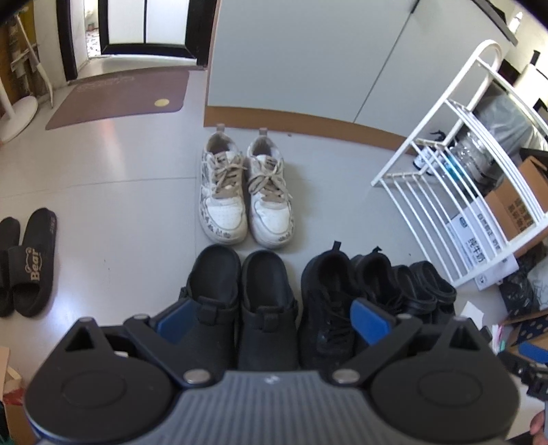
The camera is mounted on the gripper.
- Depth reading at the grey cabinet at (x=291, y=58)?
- 55.7 centimeters
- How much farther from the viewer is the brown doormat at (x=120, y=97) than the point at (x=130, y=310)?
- 31.7 centimeters
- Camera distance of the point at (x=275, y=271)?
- 53.3 centimeters
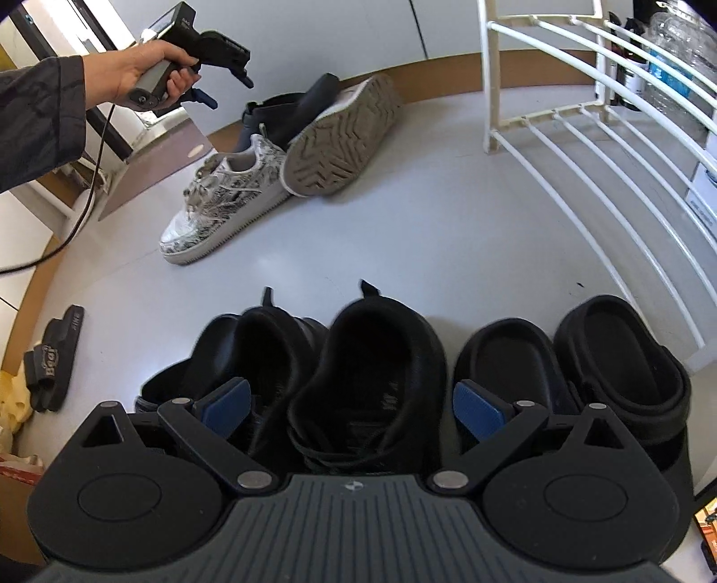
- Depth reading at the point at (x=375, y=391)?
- 29.3 centimeters
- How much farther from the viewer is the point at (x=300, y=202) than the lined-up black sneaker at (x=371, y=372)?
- 23.6 centimeters
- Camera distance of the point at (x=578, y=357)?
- 23.4 centimeters
